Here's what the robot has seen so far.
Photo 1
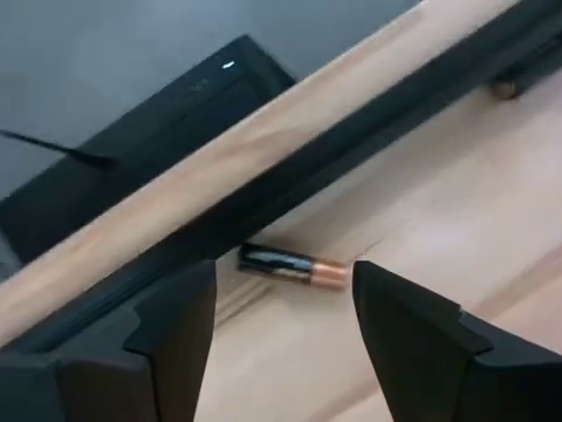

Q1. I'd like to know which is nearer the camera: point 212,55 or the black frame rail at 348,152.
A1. black frame rail at 348,152

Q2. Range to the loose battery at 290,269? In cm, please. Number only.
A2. 16.7

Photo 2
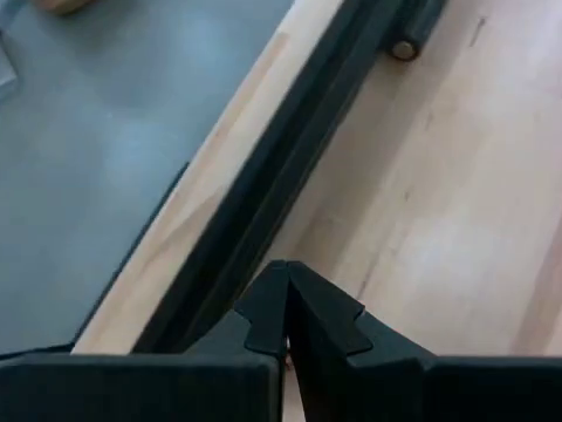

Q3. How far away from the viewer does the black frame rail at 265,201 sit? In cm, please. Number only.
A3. 13.2

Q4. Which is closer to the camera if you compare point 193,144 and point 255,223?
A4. point 255,223

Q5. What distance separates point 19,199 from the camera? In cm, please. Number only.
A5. 107.9

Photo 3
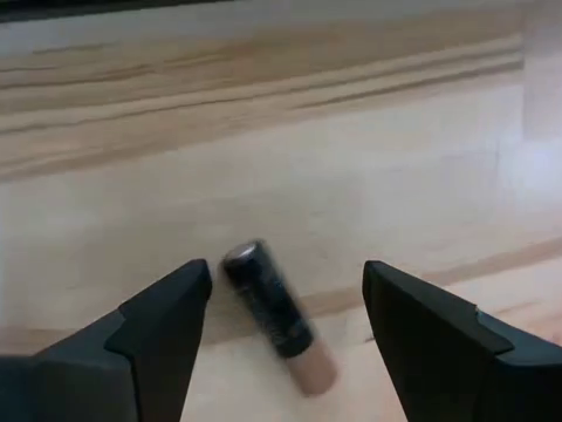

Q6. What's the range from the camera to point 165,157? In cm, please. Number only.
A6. 9.9

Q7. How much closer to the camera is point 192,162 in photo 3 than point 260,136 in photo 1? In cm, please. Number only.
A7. 7.2

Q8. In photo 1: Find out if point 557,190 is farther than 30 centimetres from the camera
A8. Nope.

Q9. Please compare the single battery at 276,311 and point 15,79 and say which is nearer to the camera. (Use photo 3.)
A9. point 15,79

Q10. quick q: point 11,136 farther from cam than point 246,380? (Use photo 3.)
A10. Nope.

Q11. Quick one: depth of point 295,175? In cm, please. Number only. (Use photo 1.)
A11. 15.7

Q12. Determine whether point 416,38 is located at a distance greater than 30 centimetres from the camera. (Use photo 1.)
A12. Nope.

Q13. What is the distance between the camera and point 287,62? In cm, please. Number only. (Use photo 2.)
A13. 15.7

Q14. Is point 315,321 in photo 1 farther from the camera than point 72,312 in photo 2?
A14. Nope.

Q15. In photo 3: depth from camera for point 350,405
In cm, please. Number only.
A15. 13.1

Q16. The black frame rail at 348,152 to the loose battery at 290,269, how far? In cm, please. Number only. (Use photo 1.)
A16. 5.5

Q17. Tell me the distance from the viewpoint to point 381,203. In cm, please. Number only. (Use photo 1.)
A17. 17.7

